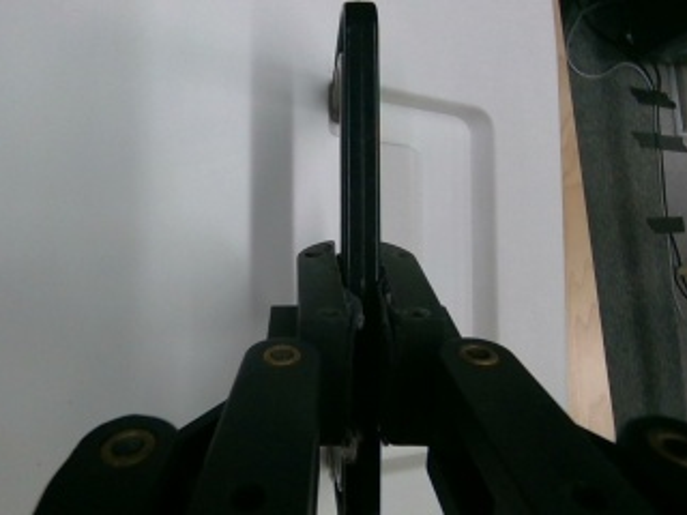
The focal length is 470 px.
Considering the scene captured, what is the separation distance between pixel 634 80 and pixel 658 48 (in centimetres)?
9.5

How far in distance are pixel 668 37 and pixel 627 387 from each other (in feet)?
3.160

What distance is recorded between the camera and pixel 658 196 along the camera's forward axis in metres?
1.412

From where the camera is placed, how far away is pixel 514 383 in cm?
6.7

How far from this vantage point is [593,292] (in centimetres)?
43.3

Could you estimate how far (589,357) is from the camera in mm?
424

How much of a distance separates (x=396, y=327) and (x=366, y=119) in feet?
0.141

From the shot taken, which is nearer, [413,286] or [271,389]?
[271,389]

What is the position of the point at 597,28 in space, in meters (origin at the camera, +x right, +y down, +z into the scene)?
(0.730, -0.660, 1.381)

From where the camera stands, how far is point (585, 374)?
420 mm

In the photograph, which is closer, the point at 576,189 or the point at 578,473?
the point at 578,473

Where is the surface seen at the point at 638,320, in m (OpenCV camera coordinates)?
(0.812, 0.175, 1.333)

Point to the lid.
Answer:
(129, 215)

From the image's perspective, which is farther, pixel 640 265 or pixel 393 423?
pixel 640 265

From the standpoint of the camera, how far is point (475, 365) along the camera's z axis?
71 millimetres

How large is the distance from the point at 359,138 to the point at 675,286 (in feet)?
5.304

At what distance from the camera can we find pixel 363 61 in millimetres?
95

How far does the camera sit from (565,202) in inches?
17.11
